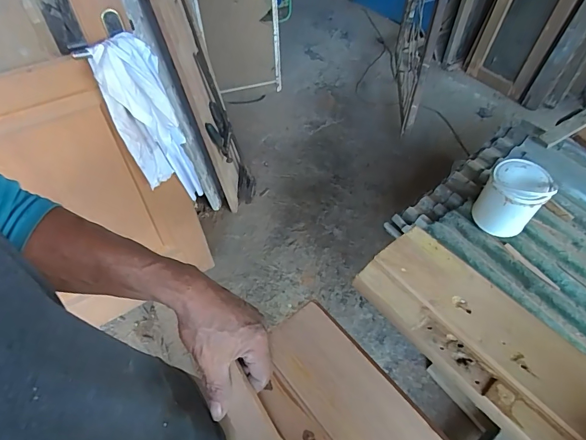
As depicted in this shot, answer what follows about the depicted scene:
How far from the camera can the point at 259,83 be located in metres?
2.104

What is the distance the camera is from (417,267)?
0.514 meters

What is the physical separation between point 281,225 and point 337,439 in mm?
1306

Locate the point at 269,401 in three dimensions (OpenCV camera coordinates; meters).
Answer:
(-0.026, 0.199, 0.414)

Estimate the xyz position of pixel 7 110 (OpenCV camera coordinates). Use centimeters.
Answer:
(-66.3, -25.5, 87.7)

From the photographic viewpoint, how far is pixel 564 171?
4.769 feet

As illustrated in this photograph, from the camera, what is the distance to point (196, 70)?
1.353 metres

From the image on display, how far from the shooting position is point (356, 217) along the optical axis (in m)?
1.695

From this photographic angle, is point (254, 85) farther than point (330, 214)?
Yes

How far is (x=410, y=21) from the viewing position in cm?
206.1

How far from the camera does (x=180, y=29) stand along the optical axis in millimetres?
1265

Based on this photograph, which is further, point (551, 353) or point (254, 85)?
point (254, 85)

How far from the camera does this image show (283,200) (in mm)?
1805

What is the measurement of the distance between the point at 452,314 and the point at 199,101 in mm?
1201

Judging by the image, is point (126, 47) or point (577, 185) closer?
point (126, 47)

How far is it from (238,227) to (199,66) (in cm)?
67.5

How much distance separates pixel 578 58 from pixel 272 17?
1.757m

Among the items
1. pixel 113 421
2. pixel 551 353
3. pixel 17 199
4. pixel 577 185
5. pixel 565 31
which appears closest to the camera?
pixel 113 421

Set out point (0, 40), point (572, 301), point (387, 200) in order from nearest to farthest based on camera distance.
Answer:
point (0, 40), point (572, 301), point (387, 200)

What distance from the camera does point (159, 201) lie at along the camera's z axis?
1.150 metres

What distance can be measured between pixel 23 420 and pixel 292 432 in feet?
0.885

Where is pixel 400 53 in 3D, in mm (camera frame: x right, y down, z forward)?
(703, -1086, 2429)

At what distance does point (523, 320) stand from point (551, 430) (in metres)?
0.121
